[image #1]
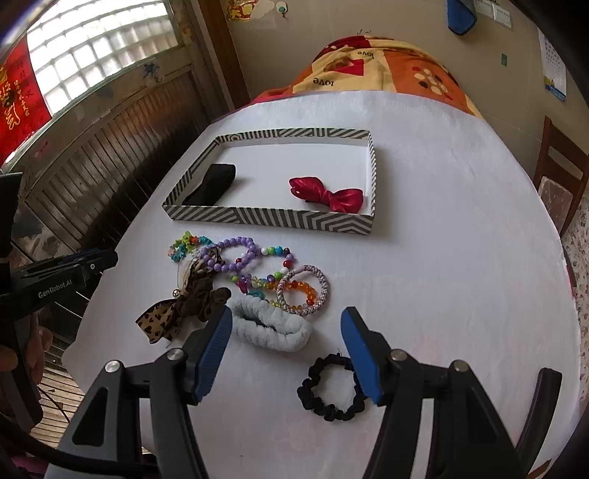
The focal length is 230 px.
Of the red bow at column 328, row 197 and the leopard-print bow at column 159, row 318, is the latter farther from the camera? No
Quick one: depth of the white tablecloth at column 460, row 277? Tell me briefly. About 21.3 centimetres from the camera.
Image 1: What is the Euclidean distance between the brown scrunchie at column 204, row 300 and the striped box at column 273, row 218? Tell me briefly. Around 13.3 centimetres.
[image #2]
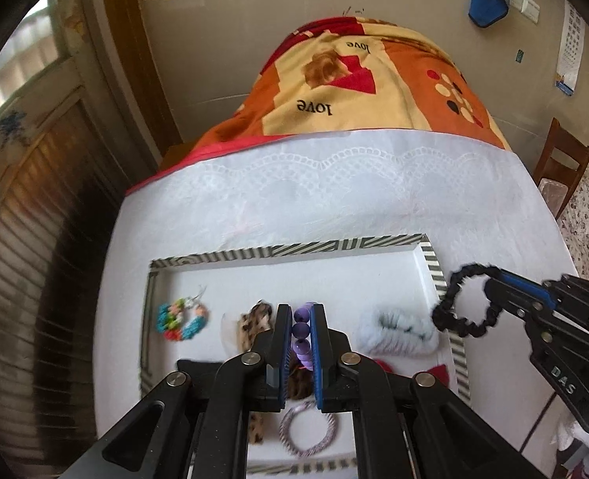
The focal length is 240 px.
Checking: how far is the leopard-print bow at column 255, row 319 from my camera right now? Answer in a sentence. I'd say 20.0 centimetres.
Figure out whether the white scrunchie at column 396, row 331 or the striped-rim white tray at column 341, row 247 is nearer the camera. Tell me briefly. Looks like the white scrunchie.
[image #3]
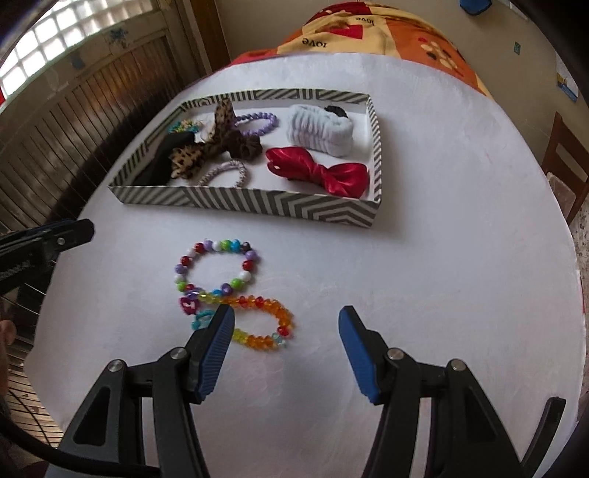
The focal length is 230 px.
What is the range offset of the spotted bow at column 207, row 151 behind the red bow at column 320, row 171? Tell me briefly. 4.5 centimetres, approximately.
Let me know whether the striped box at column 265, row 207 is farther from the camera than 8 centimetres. Yes
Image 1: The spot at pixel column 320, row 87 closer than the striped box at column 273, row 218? No
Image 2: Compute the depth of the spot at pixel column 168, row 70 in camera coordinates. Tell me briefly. Roughly 44.1 centimetres from the viewpoint.
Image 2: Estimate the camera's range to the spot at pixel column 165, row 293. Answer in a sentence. I'd estimate 25.8 centimetres.
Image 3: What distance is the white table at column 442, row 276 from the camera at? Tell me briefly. Somewhere near 16.2 centimetres.
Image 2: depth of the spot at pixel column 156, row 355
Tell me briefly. Depth: 21.4 centimetres.
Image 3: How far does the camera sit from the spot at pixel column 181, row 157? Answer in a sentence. It's 22.1 centimetres away.
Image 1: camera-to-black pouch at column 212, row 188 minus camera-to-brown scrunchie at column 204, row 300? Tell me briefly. 11.7 centimetres, approximately.
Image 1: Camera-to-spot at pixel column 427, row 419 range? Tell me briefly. About 14.0 centimetres from the camera.
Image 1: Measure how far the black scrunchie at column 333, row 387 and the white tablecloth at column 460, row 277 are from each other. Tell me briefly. Roughly 19.7 centimetres in a straight line.
